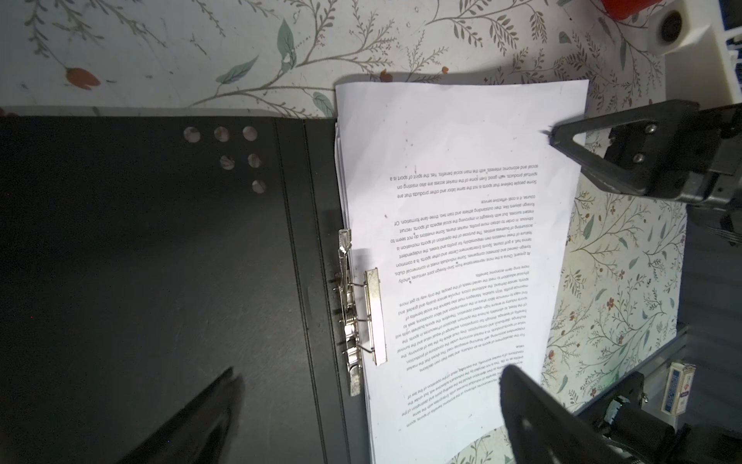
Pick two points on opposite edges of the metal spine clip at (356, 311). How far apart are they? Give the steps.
Actual span: about 3.0 cm
Endpoints: (342, 313), (381, 309)
Apparent span = sqrt((381 - 342)^2 + (313 - 309)^2) = 39 px
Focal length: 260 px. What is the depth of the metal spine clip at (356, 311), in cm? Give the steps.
Depth = focal length * actual span / apparent span = 260 * 3.0 / 39 = 20.0 cm
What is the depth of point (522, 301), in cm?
28.1
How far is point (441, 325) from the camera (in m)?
0.238
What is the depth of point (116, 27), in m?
0.133
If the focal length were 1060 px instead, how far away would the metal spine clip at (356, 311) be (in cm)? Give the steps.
Depth = focal length * actual span / apparent span = 1060 * 3.0 / 39 = 81.5 cm
